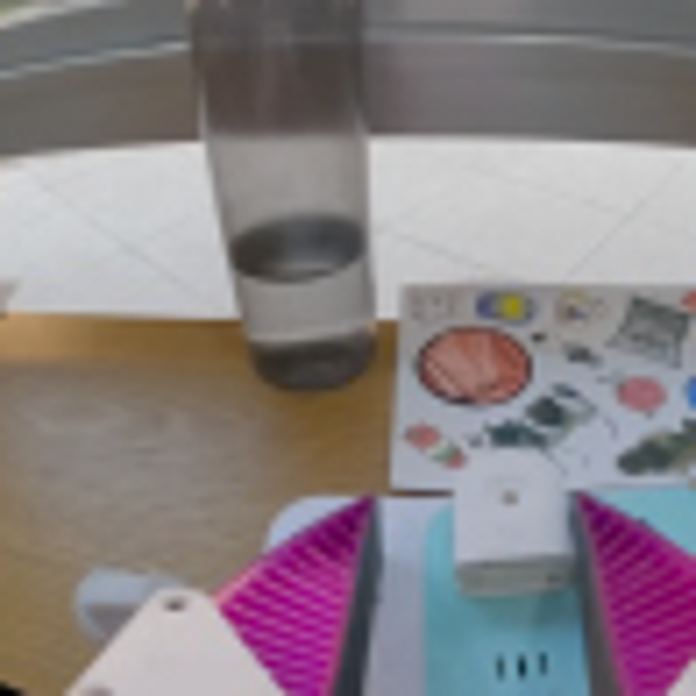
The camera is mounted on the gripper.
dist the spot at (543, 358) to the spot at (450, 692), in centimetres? 18.8 cm
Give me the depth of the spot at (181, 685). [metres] 0.083 m
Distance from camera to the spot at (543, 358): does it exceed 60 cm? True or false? false
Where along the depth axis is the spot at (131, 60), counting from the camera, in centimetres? 32.0 cm
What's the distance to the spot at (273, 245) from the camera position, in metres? 0.247 m
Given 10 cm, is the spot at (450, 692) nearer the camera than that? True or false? false
